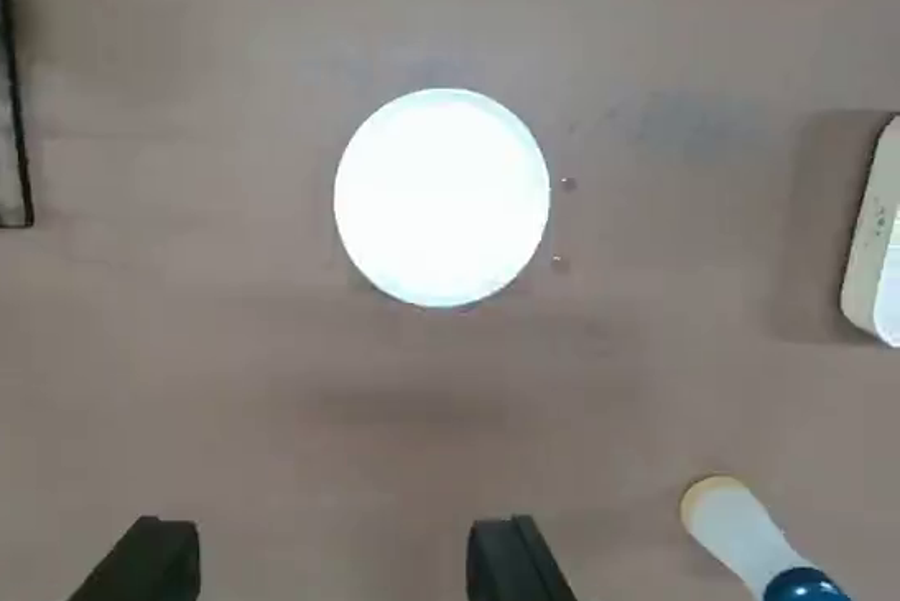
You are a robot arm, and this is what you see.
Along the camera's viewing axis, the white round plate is 559 mm out.
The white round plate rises 20 mm from the tabletop.
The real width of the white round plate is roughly 183 mm.
